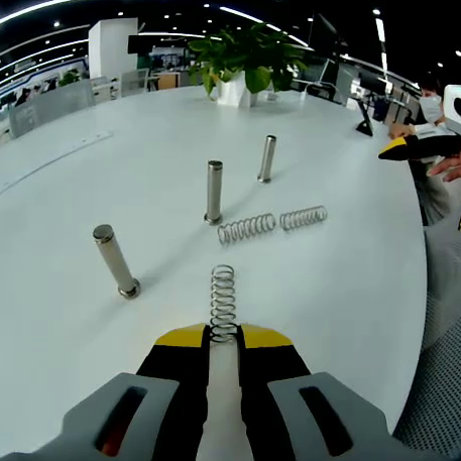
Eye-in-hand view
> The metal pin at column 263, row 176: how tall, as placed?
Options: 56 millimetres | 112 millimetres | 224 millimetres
56 millimetres
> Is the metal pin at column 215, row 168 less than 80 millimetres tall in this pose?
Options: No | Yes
Yes
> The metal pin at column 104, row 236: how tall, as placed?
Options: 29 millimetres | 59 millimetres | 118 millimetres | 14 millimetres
59 millimetres
